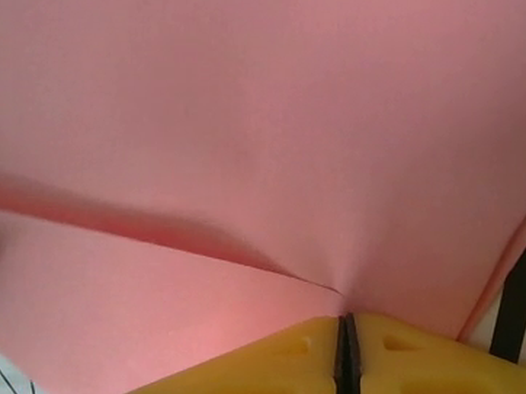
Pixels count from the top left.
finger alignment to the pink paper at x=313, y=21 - left by 1 cm, up by 5 cm
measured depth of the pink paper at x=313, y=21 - 8 cm
